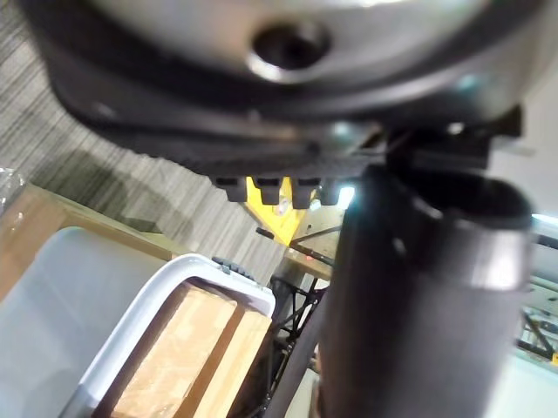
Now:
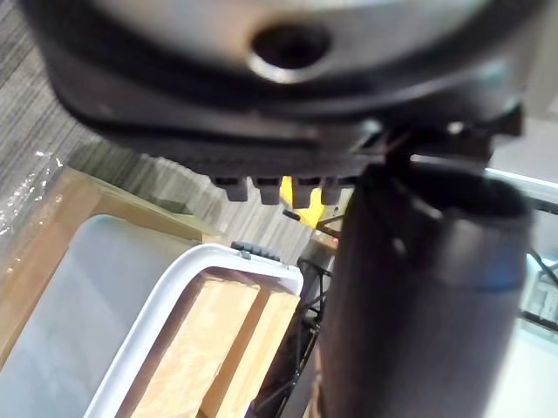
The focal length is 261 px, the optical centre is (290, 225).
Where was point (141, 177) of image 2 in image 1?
[109, 195]
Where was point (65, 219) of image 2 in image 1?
[25, 239]
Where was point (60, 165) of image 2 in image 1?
[22, 183]
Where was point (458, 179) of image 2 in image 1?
on the gripper
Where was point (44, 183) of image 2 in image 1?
[3, 200]
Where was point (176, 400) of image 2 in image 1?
out of view
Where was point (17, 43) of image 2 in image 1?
out of view
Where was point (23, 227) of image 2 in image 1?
out of view
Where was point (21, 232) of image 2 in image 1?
out of view
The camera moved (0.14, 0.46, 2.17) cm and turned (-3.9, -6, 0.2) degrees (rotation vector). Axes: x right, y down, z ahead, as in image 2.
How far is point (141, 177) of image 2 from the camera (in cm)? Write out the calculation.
Match in image 1: (109, 195)
Lens distortion: small
Without the rotation = (109, 195) rotated by (3.9, 6, -0.2) degrees = (145, 180)
Disparity in x = 145 - 141 = 4 px, too small to triangulate
Depth ≈ 87.9 cm
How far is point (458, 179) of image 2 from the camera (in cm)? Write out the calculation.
Match in image 1: it moves with the camera, so can't triangulate
Depth ≈ 5.1 cm
